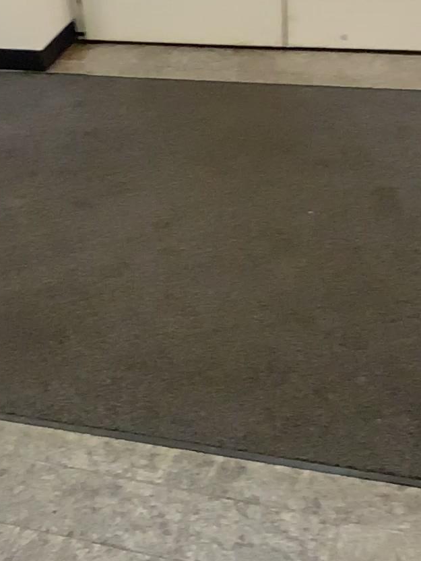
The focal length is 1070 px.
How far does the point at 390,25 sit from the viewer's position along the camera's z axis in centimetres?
424

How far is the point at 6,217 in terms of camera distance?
11.6 feet

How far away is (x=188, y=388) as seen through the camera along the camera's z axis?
9.08 ft

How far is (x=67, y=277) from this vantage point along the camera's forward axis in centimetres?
322

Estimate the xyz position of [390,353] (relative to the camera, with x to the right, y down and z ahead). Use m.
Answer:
(0.47, 0.19, 2.82)

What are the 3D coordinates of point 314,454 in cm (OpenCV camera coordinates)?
(25, 41, 255)

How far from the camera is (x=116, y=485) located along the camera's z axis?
8.27ft

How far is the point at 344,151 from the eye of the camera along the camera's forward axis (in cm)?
371

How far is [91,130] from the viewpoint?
13.1ft

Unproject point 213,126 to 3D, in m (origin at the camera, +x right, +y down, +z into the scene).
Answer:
(0.01, -0.56, 3.94)

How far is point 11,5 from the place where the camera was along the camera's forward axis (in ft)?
14.3

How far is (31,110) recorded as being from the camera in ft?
13.6
